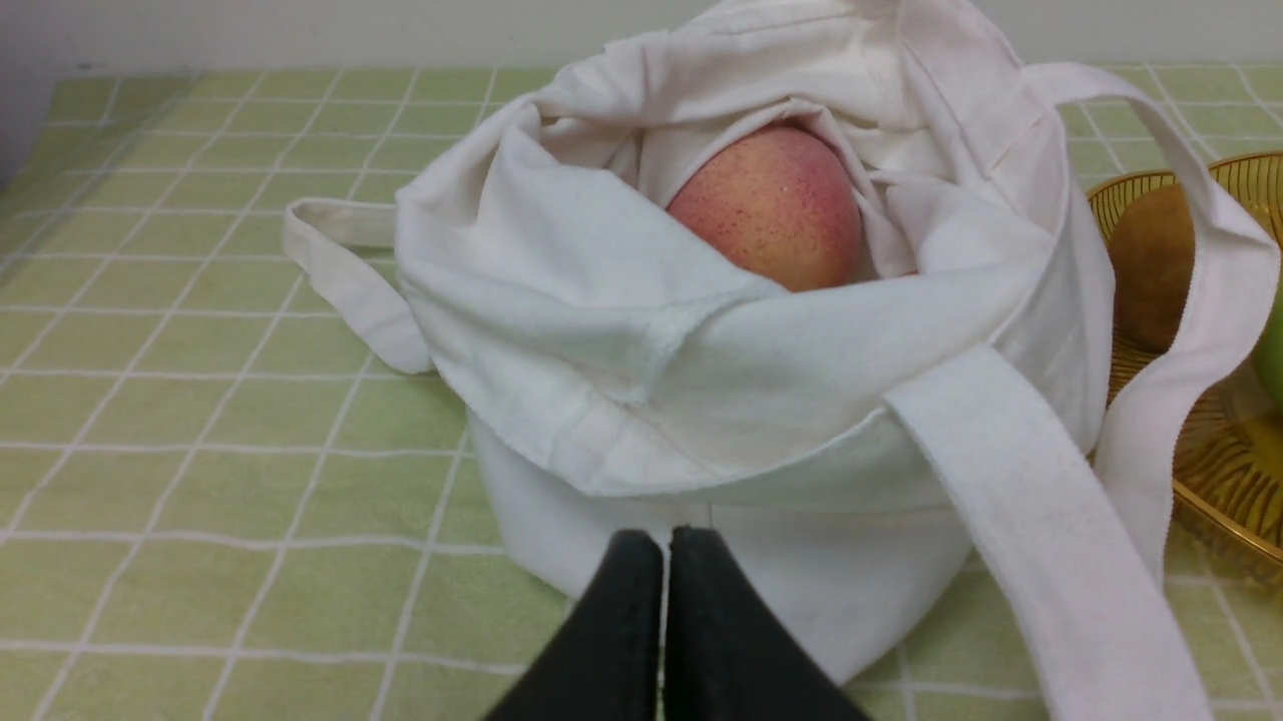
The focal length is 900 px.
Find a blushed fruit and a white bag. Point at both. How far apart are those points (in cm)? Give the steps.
Blushed fruit: at (768, 206), depth ≈ 31.2 cm
White bag: at (862, 422), depth ≈ 19.2 cm
Difference in the image plane ≈ 6.8 cm
Depth difference = 31.2 - 19.2 = 12.0 cm
Distance = √(difference in the image plane² + depth difference²) = √(6.8² + 12.0²) = 13.8 cm
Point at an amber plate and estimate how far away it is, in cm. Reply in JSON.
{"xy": [1227, 467], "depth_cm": 29.9}
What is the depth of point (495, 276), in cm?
23.4
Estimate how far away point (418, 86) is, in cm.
54.3
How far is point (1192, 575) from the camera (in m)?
0.271
